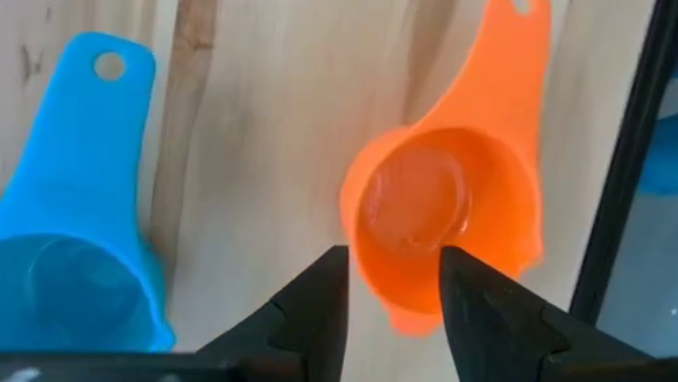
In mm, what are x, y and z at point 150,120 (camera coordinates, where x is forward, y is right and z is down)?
(189, -80, -30)

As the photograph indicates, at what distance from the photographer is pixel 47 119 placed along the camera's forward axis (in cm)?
15.0

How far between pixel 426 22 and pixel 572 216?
139 millimetres

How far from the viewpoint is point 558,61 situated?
22.4 cm

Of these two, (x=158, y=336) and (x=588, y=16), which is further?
(x=588, y=16)

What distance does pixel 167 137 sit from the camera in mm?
192

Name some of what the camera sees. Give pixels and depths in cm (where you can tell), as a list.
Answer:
- teal cup (54, 249): 18.3 cm
- handle (516, 26)
- black frame rail (634, 176): 24.9 cm
- orange cup (445, 208): 21.0 cm

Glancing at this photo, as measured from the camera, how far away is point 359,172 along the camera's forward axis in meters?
0.191

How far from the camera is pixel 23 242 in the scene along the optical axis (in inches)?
6.30

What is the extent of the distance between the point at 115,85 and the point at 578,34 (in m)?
0.221

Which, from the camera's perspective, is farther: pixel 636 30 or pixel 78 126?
pixel 636 30

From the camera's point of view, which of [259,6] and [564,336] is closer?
[564,336]

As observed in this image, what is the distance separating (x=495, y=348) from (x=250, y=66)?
15.9 cm

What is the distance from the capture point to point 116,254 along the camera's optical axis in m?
0.157

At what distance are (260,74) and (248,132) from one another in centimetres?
2.6

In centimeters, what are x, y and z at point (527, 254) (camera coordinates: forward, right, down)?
(17.4, 7.7, 2.6)

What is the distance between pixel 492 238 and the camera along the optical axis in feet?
0.632

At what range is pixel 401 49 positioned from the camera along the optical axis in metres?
0.205
